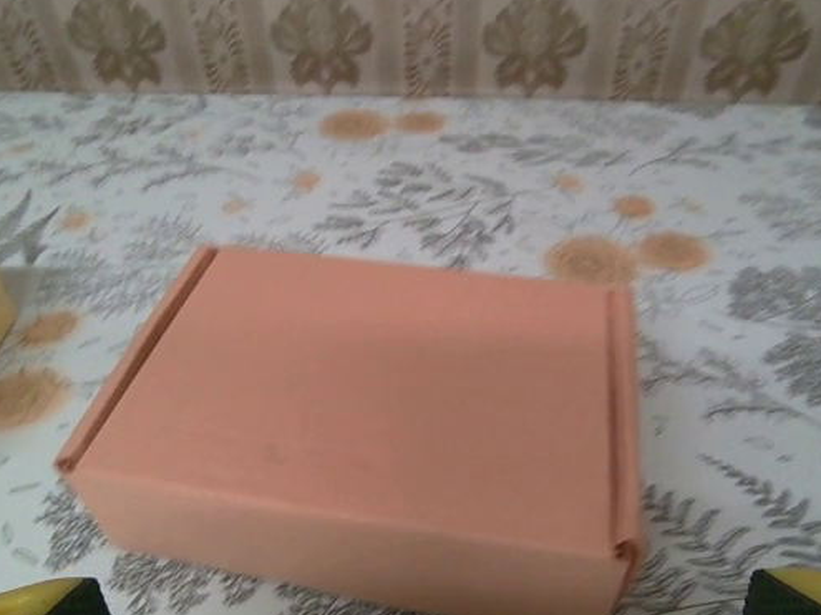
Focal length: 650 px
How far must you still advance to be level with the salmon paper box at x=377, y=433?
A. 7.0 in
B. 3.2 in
B.
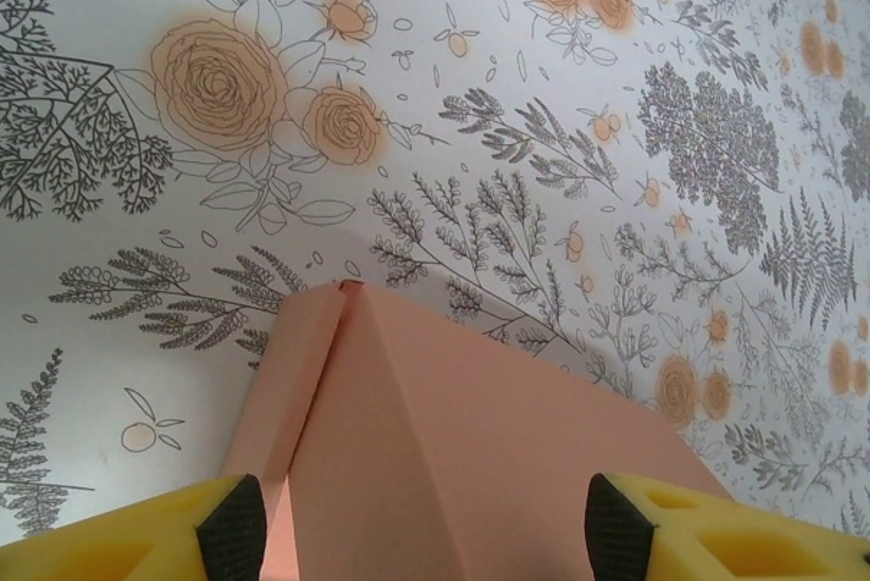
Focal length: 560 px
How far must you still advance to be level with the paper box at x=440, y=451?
0.5 in
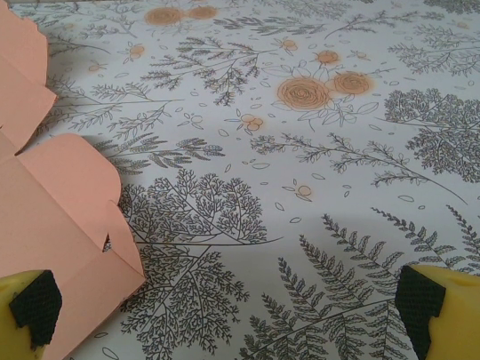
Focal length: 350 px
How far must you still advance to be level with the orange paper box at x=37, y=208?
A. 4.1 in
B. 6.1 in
A.
